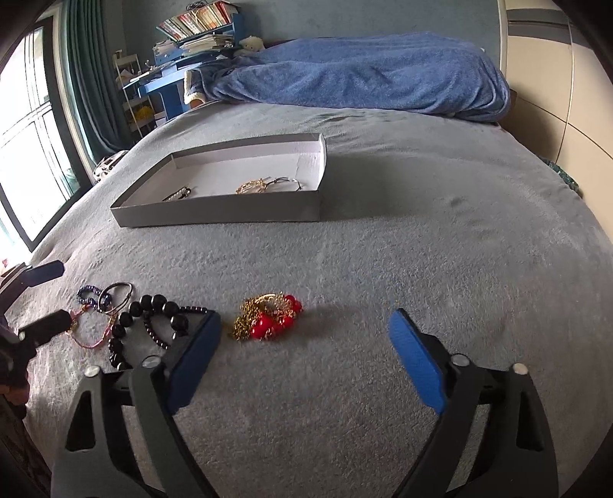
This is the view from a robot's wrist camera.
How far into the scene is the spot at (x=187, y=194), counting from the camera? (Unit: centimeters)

~31.0 centimeters

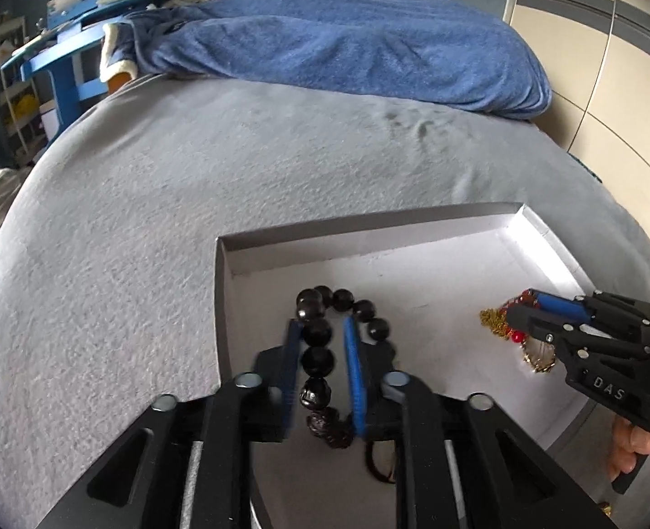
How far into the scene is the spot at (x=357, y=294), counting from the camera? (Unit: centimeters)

~18.8 centimeters

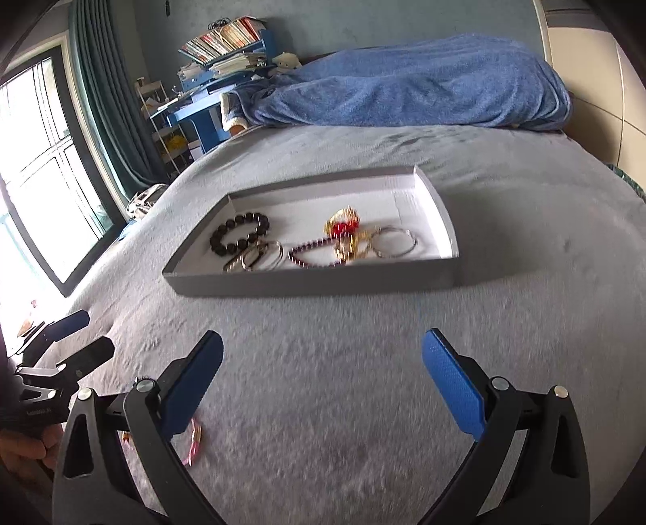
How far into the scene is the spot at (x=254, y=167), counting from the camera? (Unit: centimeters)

~55.9 centimeters

